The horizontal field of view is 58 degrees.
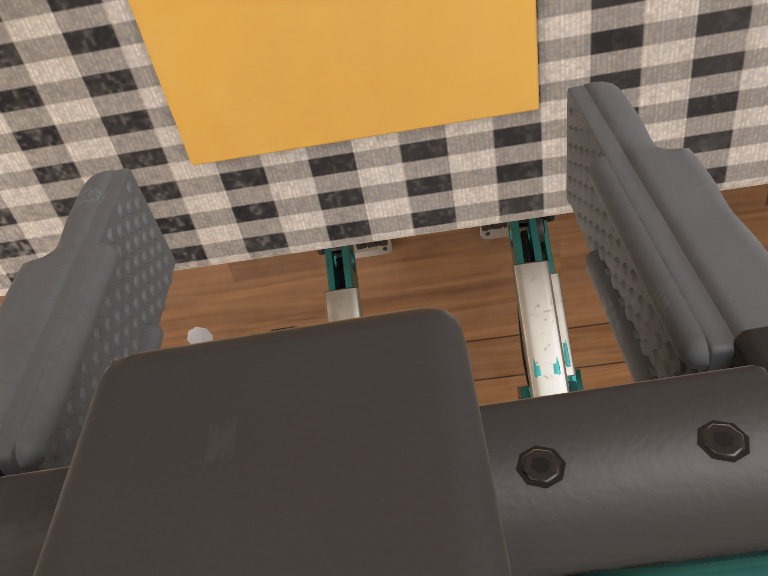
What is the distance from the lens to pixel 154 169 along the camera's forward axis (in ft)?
1.25

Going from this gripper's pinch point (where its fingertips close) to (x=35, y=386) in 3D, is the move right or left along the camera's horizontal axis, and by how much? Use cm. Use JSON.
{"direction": "left", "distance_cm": 4.6}

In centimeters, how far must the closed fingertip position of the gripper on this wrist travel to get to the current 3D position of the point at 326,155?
22.9

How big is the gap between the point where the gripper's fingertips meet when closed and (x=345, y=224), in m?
0.25

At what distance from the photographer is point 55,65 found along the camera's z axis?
1.134ft

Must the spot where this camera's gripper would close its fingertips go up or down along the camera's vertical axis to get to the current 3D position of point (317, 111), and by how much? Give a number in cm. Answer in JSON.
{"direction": "up", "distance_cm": 6.8}

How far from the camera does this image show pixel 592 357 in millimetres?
1481

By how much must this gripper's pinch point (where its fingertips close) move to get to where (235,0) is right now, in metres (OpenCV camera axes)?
(-0.063, -0.111, 0.167)

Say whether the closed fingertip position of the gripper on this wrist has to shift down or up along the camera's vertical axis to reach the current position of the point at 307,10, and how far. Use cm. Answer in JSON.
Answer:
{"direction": "up", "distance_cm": 10.8}

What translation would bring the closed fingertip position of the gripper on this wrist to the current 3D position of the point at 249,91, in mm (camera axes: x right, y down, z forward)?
(-62, -76, 195)

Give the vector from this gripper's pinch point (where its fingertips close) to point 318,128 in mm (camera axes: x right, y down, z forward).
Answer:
(-28, -60, 208)

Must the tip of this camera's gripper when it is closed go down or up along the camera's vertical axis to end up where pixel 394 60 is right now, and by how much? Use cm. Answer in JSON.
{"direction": "up", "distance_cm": 8.9}

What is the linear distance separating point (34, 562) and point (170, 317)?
1.39 metres

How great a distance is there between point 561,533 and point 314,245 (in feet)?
1.19

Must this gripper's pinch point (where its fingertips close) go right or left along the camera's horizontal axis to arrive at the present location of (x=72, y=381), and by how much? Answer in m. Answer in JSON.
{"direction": "left", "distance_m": 0.043}

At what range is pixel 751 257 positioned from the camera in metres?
0.10

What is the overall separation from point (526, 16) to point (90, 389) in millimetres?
284

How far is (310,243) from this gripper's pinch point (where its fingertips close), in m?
0.26

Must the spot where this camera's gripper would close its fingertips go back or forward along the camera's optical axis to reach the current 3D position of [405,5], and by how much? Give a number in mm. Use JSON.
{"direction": "forward", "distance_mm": 169}

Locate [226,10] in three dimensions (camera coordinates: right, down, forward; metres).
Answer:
(-0.075, -0.132, 0.326)
